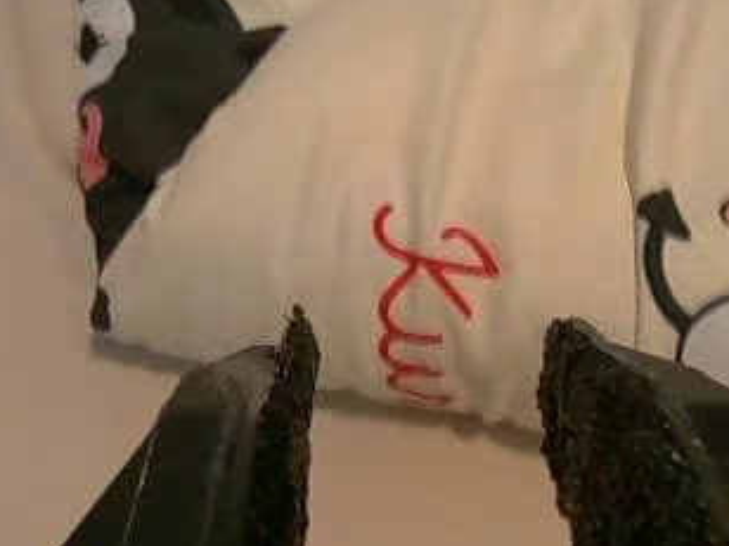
pixel 476,81 vs pixel 112,535 closest	pixel 112,535
pixel 521,15 depth from viewpoint	37.3 cm
pixel 614,209 range from camera	33.2 cm
further back: pixel 48,185 or pixel 325,251	pixel 48,185
estimated depth of pixel 327,221	33.2 cm
Euclidean pixel 476,81–pixel 327,221	7.9 cm
